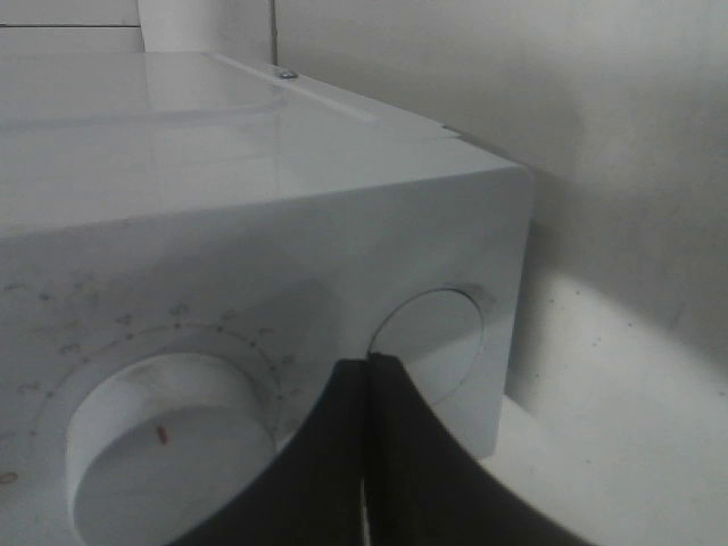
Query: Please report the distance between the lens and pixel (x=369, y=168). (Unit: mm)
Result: 134 millimetres
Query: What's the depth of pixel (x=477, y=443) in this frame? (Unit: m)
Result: 0.168 metres
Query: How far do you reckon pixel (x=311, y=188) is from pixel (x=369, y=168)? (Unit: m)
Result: 0.020 metres
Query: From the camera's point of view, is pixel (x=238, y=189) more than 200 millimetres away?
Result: no
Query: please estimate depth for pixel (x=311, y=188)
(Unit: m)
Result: 0.120 metres
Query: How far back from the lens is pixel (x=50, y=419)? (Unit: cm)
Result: 10.7 centimetres
